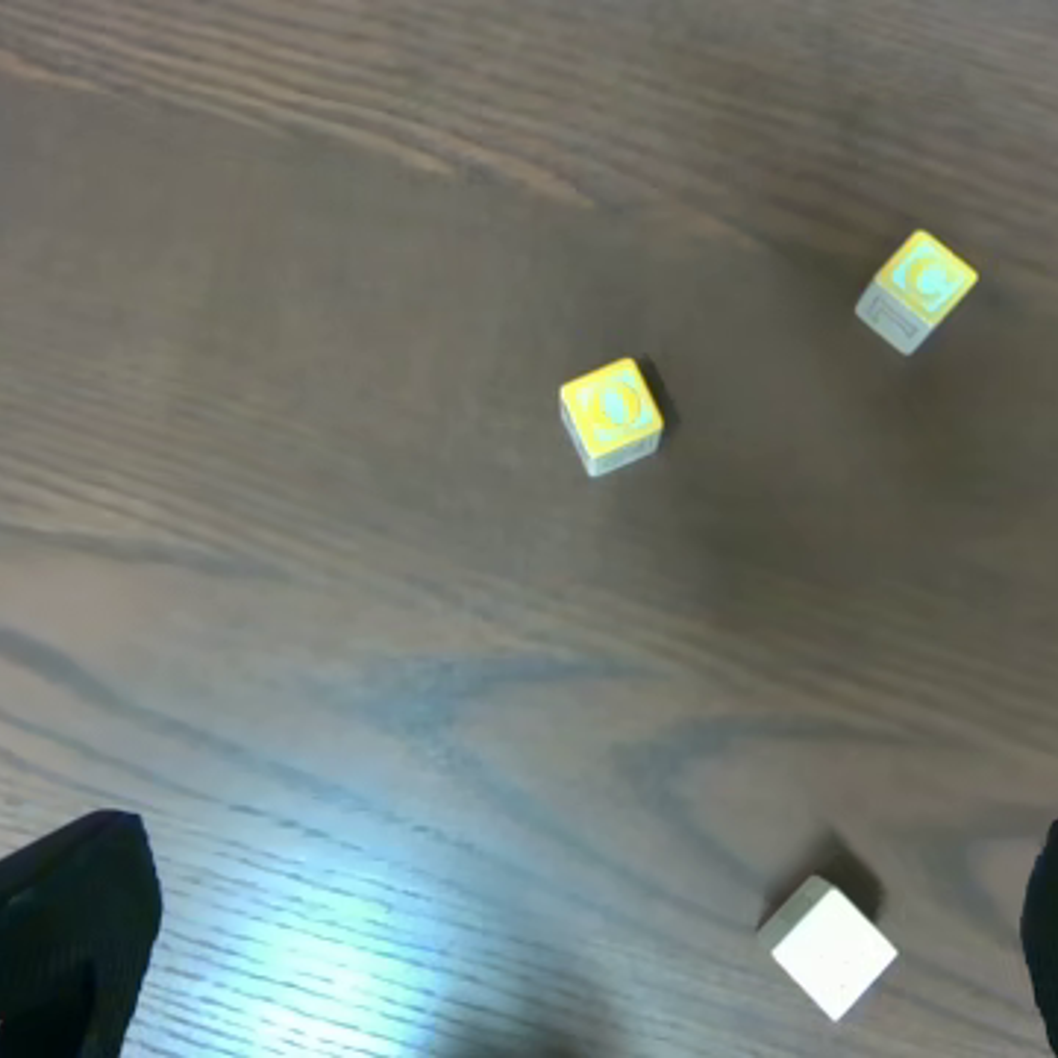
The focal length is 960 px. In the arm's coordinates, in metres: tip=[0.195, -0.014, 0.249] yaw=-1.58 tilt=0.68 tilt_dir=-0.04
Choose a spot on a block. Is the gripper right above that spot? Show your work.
Block: at (821, 938)
Where the gripper would land: (561, 783)
Offset right in the picture ~ 0.085 m
Offset up in the picture ~ -0.048 m
Picture right, in the arm's axes = (cos(yaw), sin(yaw)) = (cos(-1.58), sin(-1.58)) = (-0.009, -1.000)
Picture up, in the arm's axes = (-sin(yaw), cos(yaw)) = (1.000, -0.009)
Move = offset right * picture right + offset up * picture up = 0.085 * (-0.009, -1.000) + (-0.048) * (1.000, -0.009) = (-0.049, -0.085) m
Goal = tip + move = (0.195, -0.014) + (-0.049, -0.085) = (0.146, -0.099) m
Length of the move = sqrt((-0.049)**2 + (-0.085)**2) = 0.098 m
Lined up (within 0.02 m)? 0.098 >= 0.02, so no
